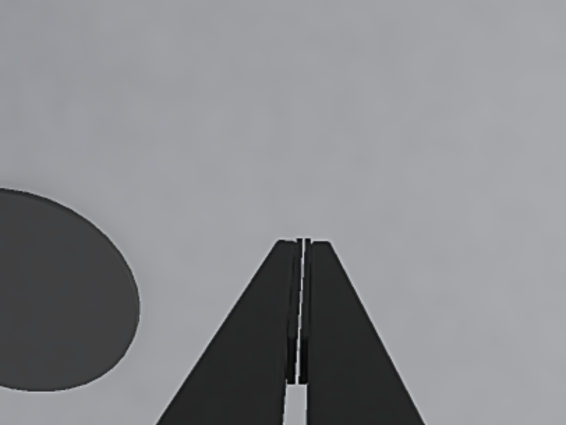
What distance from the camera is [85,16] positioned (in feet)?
0.560

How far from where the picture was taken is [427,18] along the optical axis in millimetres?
163

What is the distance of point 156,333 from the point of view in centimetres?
23.3

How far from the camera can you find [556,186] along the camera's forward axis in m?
0.188

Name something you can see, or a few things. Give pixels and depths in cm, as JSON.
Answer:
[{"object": "coaster", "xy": [16, 290], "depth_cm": 22.1}]

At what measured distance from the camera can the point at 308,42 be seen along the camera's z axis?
0.170 meters

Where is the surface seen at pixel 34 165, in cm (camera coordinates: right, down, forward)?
(-9.7, -1.9, 19.8)

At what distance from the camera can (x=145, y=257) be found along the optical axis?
21.5cm

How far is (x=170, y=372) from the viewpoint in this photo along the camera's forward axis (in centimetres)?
24.3

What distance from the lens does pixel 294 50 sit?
0.171 m

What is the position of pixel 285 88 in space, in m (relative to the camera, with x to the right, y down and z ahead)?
(0.001, -0.046, 0.178)
